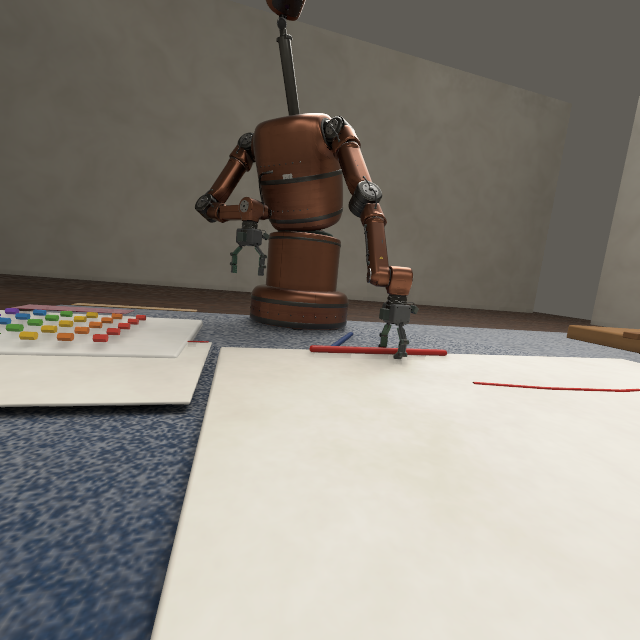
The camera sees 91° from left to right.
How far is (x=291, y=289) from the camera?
1.482m

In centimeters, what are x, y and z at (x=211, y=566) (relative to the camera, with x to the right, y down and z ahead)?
(-8.8, 20.1, 25.6)

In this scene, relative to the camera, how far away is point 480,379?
0.863m

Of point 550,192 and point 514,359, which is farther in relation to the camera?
point 550,192

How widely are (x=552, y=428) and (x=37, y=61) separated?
4.711 metres

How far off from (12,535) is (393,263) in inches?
164.84

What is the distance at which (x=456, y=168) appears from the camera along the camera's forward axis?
4176 millimetres

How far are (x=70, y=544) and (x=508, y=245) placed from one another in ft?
17.604

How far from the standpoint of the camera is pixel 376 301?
4195 millimetres

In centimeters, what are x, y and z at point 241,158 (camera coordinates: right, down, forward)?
(-37.6, -77.3, 150.3)

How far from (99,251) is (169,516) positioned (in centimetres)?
381.7

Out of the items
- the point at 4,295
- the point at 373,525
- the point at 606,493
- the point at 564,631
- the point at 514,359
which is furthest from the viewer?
the point at 4,295

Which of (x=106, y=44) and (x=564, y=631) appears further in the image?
(x=106, y=44)

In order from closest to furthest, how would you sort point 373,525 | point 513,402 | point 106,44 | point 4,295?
point 373,525, point 513,402, point 4,295, point 106,44

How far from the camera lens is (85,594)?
0.251 meters

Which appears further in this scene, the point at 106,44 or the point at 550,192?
the point at 550,192

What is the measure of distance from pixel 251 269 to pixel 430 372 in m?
3.156

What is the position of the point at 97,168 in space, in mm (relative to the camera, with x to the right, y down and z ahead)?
(-2273, -1548, 3208)

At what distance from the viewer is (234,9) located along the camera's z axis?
129.12 inches

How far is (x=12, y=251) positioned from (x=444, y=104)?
5.167 meters

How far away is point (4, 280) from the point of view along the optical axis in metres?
2.561

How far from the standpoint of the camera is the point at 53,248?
3.224m

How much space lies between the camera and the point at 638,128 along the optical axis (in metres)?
3.306
